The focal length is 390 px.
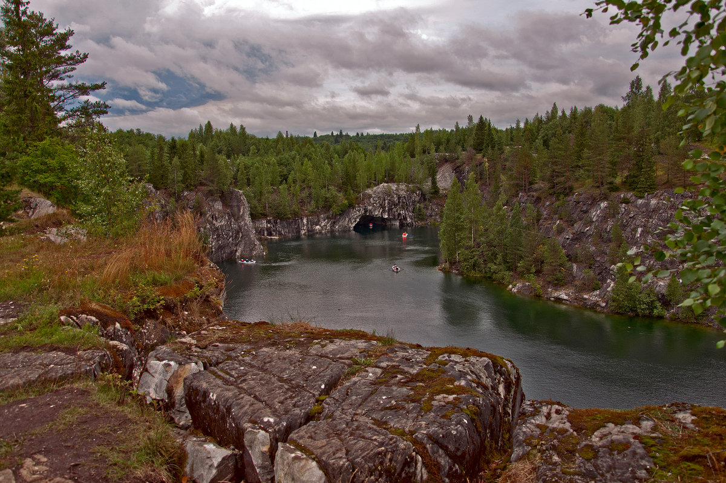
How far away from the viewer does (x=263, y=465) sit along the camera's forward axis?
4.57 m

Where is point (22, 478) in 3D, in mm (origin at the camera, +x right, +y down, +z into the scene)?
(-3364, 2337, 3879)

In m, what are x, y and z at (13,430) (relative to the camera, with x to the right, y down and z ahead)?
(-4.00, 2.16, 4.50)

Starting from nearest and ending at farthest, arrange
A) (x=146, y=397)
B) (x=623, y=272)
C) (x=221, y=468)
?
(x=221, y=468), (x=146, y=397), (x=623, y=272)

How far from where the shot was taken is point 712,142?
3072 millimetres

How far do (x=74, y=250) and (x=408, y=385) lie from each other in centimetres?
934

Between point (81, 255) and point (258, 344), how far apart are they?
5732 millimetres

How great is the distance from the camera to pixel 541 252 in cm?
5500

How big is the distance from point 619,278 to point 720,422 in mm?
47437

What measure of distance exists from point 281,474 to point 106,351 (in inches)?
149

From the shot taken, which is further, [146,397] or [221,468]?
[146,397]

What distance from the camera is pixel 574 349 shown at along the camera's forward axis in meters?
34.0

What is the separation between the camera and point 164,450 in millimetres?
4734

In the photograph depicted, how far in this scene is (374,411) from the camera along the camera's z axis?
16.8ft

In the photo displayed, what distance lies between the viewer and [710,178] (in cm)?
290

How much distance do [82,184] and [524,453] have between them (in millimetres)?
14038

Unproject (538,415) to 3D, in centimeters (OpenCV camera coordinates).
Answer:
(236, 234, 529)

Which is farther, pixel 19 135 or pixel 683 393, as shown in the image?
pixel 683 393

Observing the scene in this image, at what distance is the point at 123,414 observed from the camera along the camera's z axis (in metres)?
5.16

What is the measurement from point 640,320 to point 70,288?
4963cm

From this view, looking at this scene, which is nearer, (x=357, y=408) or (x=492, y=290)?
(x=357, y=408)

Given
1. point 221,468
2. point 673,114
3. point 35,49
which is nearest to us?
point 221,468

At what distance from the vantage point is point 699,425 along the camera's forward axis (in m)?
4.43
